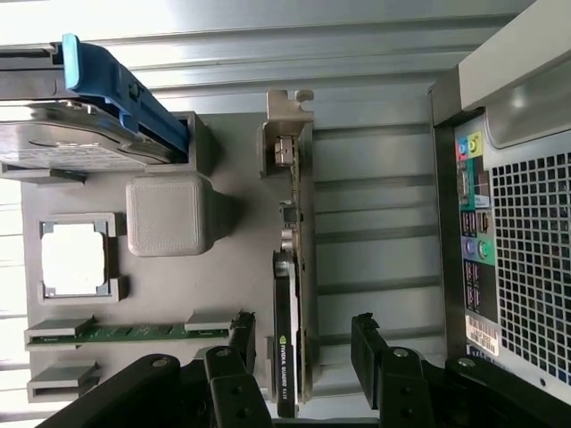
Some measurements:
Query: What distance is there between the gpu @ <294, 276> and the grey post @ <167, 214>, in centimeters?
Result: 8.7
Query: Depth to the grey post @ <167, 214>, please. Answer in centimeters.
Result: 12.3
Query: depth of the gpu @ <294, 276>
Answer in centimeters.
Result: 18.9
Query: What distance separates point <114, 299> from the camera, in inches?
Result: 9.9
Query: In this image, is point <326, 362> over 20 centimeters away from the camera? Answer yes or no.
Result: Yes
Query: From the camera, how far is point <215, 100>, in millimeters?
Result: 267
